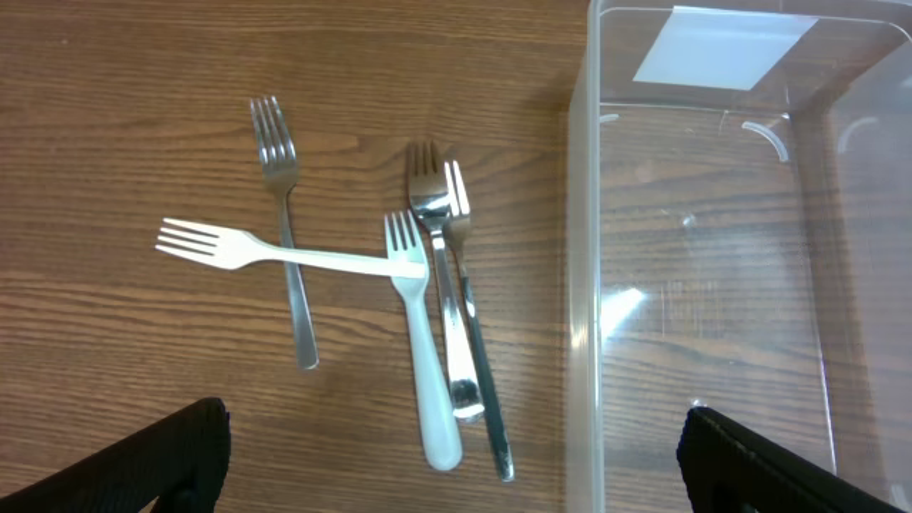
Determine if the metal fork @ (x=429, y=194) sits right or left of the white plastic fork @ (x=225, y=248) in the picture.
right
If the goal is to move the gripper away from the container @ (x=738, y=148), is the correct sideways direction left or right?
left
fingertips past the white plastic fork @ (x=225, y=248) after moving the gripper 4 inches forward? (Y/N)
N
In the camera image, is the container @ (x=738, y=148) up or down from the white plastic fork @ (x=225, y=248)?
up
